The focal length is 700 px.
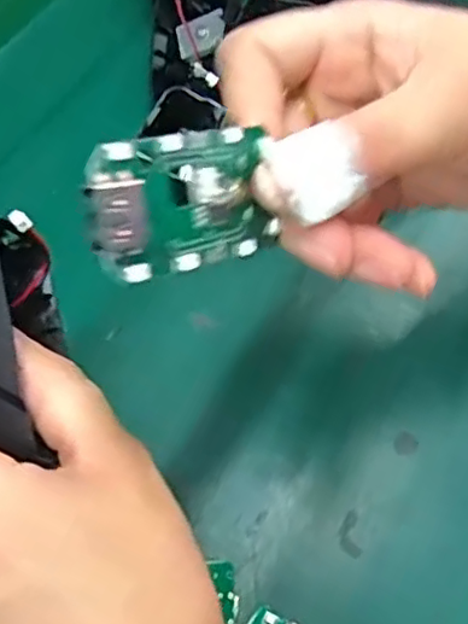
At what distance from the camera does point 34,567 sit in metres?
0.162

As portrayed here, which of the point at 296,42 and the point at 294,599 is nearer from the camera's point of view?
the point at 296,42

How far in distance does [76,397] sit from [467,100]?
13.1cm

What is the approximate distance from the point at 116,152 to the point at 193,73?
0.247 metres

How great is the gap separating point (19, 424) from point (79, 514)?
0.033 m

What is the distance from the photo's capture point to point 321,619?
379mm

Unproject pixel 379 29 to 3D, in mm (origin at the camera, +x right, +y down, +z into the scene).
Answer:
(41, -79, 188)

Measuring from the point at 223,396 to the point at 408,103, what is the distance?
0.270m

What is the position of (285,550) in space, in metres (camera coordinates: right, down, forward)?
(0.030, 0.131, 0.396)

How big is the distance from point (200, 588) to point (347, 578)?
22.5 cm

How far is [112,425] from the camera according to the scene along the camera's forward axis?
197 millimetres

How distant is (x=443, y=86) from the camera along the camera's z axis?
0.588 feet

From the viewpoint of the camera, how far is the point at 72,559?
166mm

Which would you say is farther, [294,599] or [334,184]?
[294,599]

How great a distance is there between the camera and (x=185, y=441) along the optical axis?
0.408 meters

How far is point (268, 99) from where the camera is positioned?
18.6cm

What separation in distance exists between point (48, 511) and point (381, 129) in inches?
4.71

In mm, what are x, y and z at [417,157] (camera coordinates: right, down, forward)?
(47, -40, 174)

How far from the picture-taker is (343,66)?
0.192 metres

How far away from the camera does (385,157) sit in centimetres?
17.1
